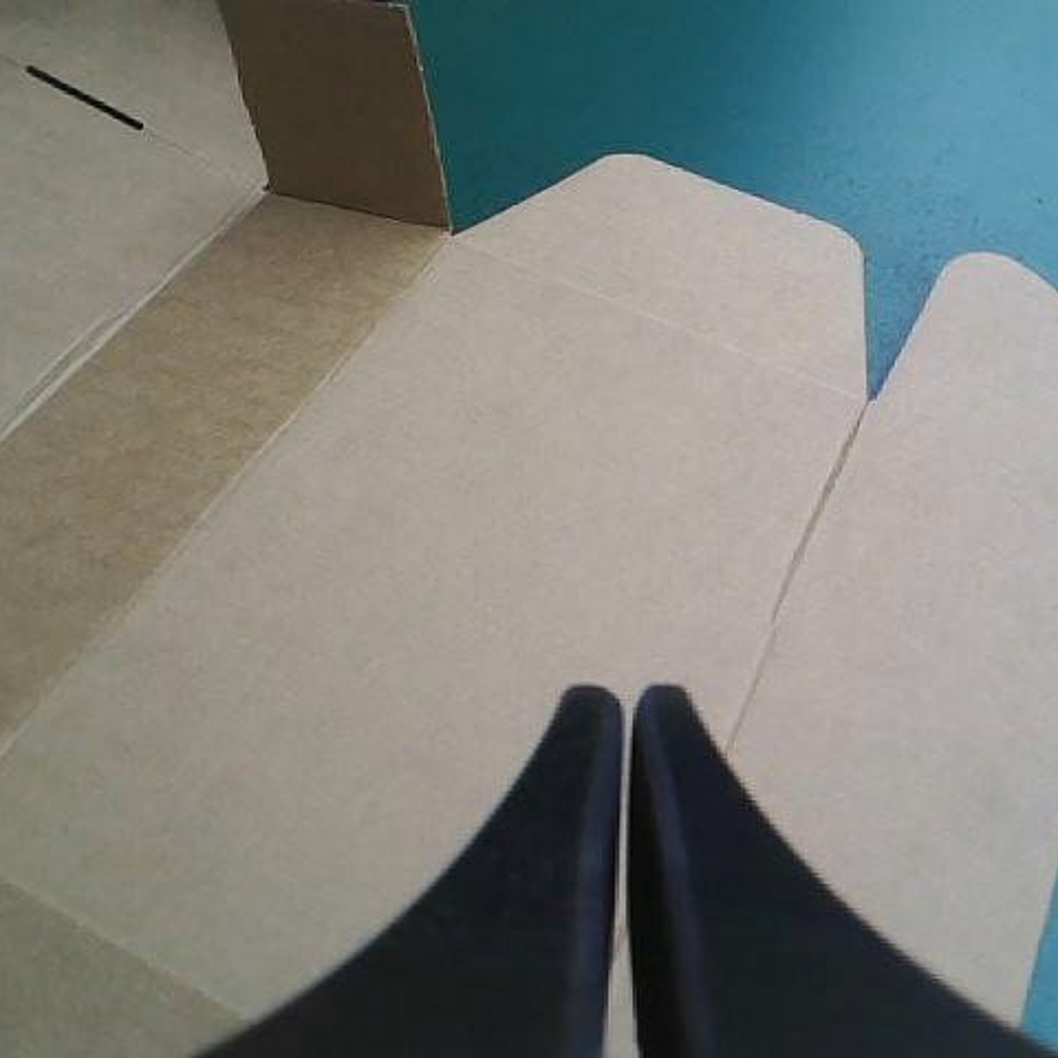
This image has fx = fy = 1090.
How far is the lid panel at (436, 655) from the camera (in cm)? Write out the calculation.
Real span ≈ 27.1 cm
Opposite edges: (161, 966), (713, 344)
Span in the image = √((713 − 161)² + (966 − 344)²) = 832 px
Distance from the camera = focal length × real span ÷ span in the image = 1090 × 27.1 ÷ 832 = 35.5 cm
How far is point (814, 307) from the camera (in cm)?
44.2
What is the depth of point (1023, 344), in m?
0.437
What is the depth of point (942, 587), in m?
0.359
